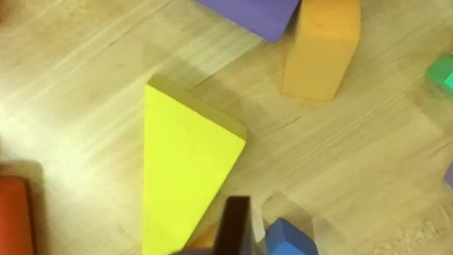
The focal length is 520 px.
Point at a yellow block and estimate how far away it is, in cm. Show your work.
Pixel: (328, 32)
Endpoints: (296, 29), (357, 45)
Apparent size = √((357 - 296)² + (45 - 29)²) = 63 px
True size ≈ 3.8 cm
Distance from the camera = focal length × true size / apparent size = 520 × 3.8 / 63 = 31.4 cm
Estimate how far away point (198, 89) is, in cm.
36.3
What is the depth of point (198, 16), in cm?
34.7
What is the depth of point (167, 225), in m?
0.35
